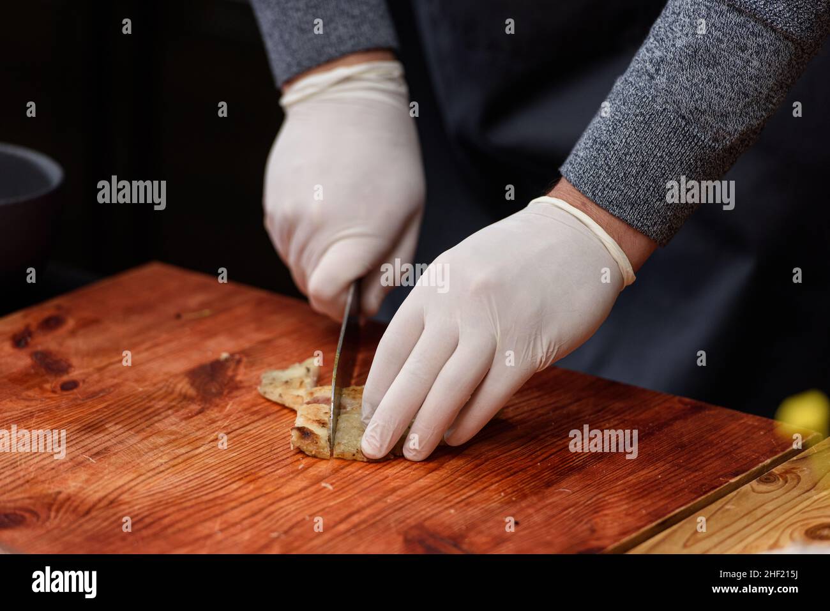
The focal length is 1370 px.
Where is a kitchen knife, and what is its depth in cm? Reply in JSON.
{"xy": [343, 358], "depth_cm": 78.9}
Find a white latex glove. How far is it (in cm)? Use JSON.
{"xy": [488, 324], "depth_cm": 72.5}
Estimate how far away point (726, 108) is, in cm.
72.5
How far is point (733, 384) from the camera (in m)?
0.924
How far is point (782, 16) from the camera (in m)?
0.708
